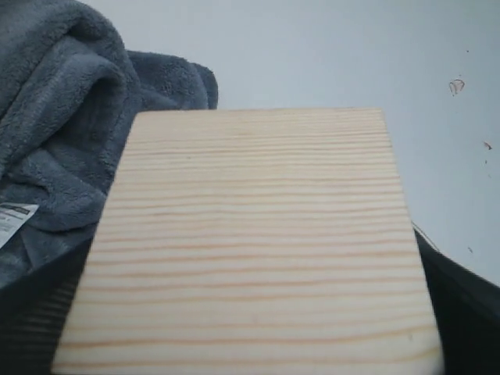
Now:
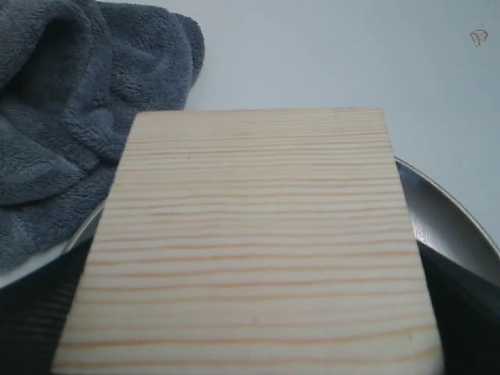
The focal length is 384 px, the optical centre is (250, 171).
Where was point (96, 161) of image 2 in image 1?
hidden
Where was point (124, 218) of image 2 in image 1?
moved
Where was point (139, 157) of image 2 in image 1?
moved
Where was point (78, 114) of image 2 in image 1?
[114, 155]
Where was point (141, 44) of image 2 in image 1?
[164, 90]
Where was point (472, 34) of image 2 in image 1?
[450, 84]
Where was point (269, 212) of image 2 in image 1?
moved
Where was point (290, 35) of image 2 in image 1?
[292, 82]
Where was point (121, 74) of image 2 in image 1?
hidden
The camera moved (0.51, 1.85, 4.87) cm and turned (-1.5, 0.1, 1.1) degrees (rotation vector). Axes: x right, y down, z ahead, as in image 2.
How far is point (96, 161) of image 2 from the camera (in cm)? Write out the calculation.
Same point in image 1: hidden, so can't triangulate
Depth by eye ≈ 25.7 cm
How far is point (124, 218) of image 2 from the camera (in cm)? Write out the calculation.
Same point in image 1: it moved, so can't triangulate
Depth by eye ≈ 8.5 cm
